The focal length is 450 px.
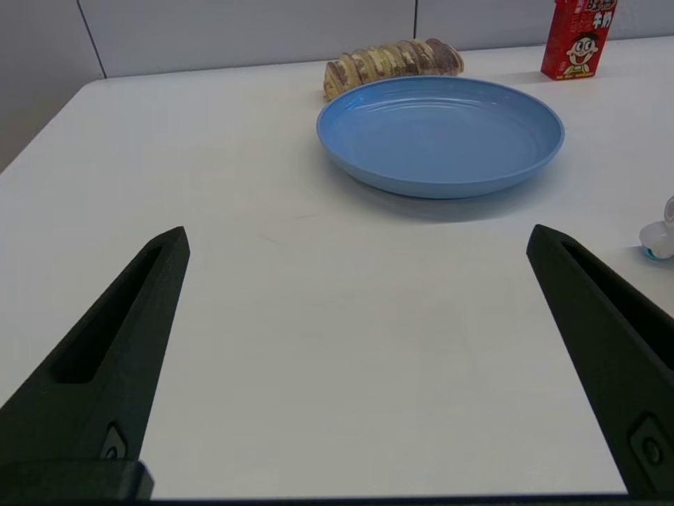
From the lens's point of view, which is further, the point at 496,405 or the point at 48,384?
the point at 496,405

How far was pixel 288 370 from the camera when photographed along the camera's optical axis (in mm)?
229

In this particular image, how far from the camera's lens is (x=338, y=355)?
23.5cm

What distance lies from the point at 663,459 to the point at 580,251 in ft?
0.151

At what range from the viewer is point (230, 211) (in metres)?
0.340

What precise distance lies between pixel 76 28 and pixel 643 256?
63.0cm

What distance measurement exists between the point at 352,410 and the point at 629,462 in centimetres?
14.1

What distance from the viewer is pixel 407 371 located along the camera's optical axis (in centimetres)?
22.5

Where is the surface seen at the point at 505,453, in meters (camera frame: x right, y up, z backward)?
(0.071, -0.085, -0.191)

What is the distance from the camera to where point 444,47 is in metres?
0.490

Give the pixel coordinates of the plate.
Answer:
(439, 135)

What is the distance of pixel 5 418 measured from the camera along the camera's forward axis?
0.065m

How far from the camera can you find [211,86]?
0.542 m

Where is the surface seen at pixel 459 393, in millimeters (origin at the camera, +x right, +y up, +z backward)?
(58, -67, -214)

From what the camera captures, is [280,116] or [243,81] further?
[243,81]

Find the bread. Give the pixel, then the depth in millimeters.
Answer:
[392,63], 466 millimeters

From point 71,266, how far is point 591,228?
350 mm

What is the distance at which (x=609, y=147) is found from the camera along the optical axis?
1.259ft
